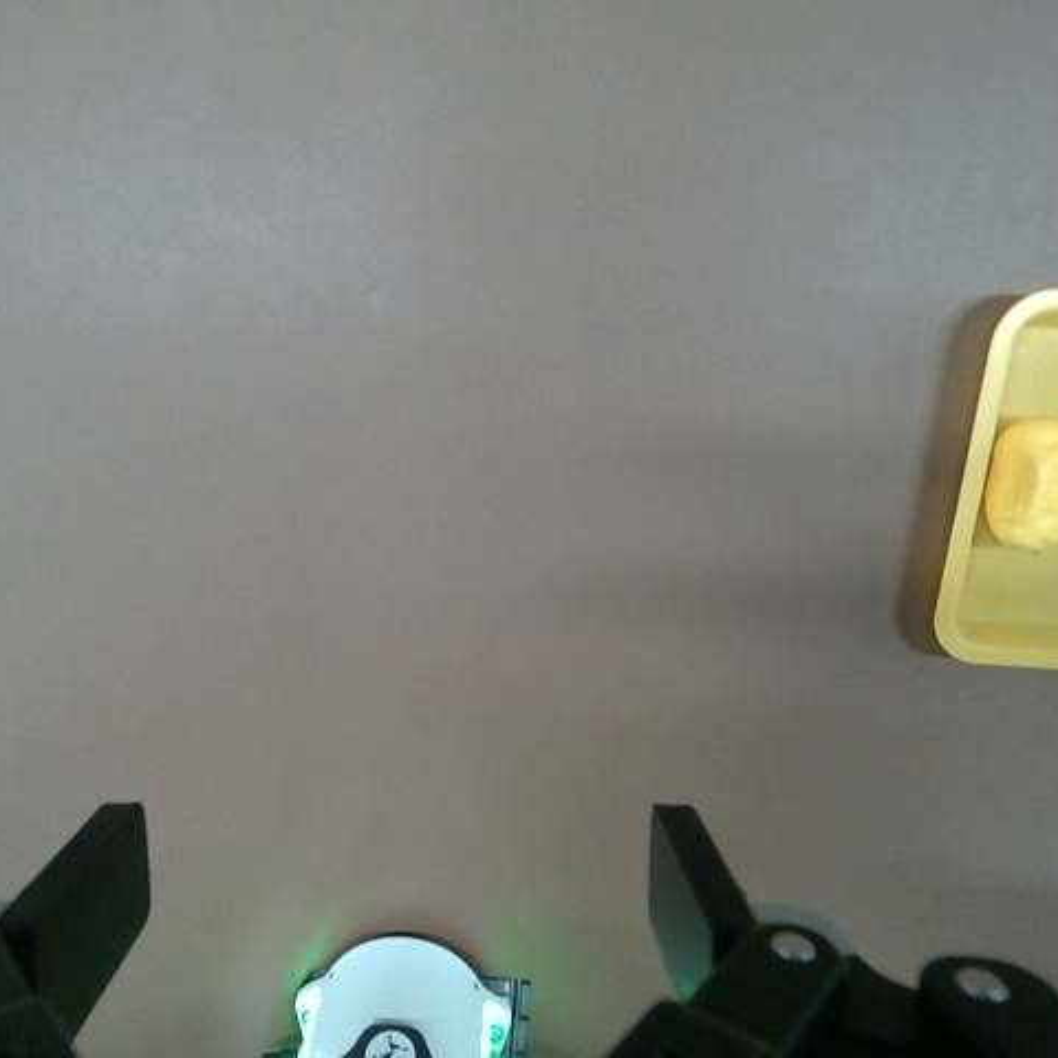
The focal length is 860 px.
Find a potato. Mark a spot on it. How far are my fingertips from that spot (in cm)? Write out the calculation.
Where the fingertips would meet: at (400, 861), depth ≈ 16.4 cm
Potato: at (1037, 483), depth ≈ 56.2 cm
Forward = object depth - fingertip depth = 56.2 - 16.4 = 39.8 cm
Right of the fingertips ≈ 39.7 cm
Down from the fingertips ≈ -9.8 cm
Straight-line distance = sqrt(forward^2 + right^2 + down^2) = sqrt(39.8^2 + 39.7^2 + (-9.8)^2) = 57.1 cm
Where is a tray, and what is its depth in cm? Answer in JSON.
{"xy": [959, 629], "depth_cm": 61.6}
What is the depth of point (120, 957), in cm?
13.7
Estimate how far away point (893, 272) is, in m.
0.573
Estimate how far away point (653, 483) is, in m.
0.617
